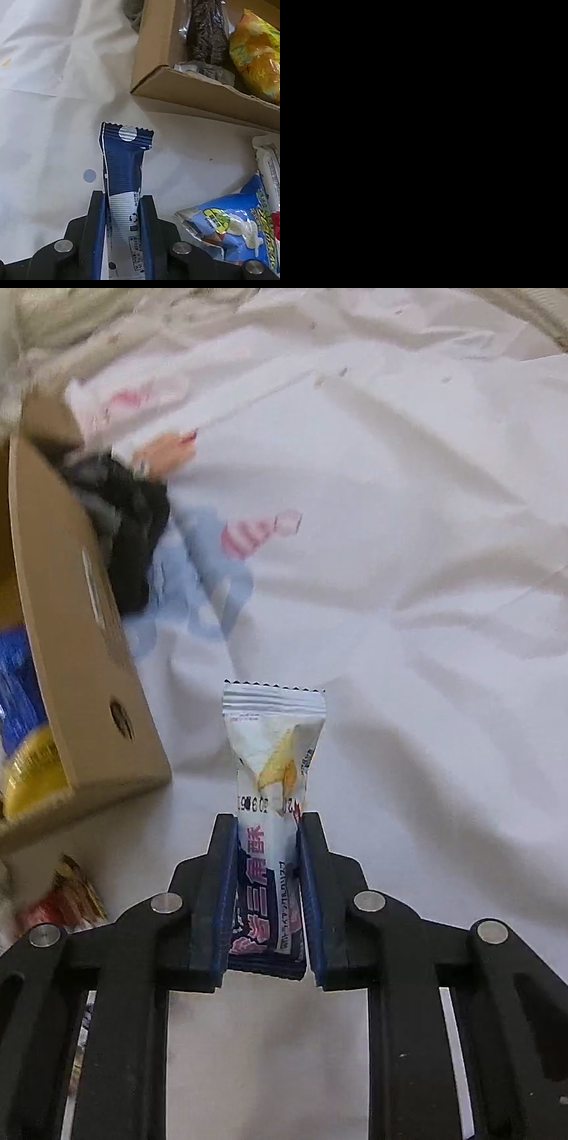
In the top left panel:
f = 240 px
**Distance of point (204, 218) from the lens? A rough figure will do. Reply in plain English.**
I'd say 155mm.

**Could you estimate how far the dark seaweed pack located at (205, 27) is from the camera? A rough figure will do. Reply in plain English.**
Roughly 220mm.

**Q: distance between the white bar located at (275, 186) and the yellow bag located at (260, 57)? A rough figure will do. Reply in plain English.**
117mm

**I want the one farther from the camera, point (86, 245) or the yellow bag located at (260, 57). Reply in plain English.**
The yellow bag located at (260, 57) is the farther one.

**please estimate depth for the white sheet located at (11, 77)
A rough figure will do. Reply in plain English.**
Depth: 186mm.

